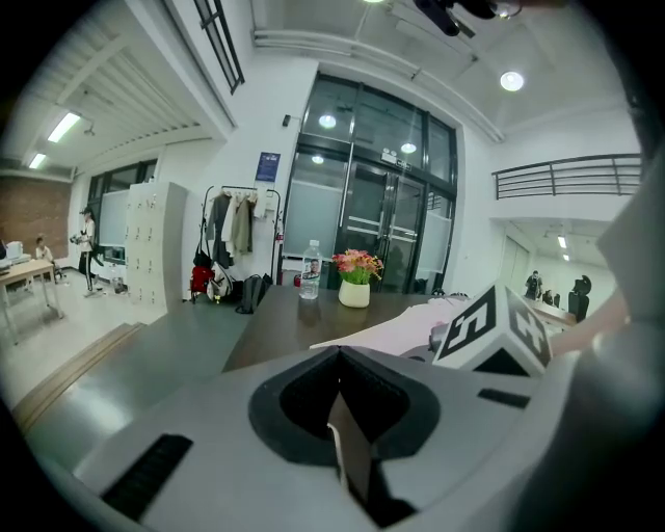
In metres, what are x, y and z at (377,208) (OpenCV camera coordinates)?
(0.743, -1.043, 2.623)

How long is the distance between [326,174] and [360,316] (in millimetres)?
2606

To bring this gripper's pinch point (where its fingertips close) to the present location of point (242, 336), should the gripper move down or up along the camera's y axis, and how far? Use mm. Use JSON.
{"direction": "down", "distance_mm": 80}

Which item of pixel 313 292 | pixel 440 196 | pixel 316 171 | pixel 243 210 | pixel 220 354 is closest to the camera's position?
pixel 313 292

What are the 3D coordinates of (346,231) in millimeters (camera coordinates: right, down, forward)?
(185, -608, 2591)

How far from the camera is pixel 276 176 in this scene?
1949mm

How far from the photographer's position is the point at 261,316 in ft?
1.16

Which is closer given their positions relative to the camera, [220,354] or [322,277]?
[220,354]

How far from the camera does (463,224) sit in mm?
2730

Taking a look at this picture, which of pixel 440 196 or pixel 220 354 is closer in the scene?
pixel 220 354

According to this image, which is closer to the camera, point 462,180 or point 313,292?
point 313,292

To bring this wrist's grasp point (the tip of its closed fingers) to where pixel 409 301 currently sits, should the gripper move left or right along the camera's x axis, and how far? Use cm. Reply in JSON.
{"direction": "right", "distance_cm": 31.5}

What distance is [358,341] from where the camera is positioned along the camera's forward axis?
0.30 meters

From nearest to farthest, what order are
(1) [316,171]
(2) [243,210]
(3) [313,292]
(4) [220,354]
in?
(3) [313,292]
(4) [220,354]
(2) [243,210]
(1) [316,171]

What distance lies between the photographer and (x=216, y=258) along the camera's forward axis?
1.71 metres

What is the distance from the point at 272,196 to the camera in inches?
76.39

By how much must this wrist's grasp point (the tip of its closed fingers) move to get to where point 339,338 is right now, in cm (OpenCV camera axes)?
(0.0, 9.8, 20.7)

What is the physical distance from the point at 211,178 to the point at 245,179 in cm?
55.3

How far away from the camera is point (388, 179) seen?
8.328 feet

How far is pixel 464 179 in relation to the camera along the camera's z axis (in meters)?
2.59

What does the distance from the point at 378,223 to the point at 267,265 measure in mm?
1964

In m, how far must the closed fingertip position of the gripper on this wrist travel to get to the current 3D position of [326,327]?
0.26

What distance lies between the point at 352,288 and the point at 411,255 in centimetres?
285.0

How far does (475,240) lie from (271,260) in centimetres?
415.6

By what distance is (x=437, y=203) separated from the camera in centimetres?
292.5

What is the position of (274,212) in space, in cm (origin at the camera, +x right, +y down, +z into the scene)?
(-84.3, -76.4, 203.7)

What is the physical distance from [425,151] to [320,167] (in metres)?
2.32
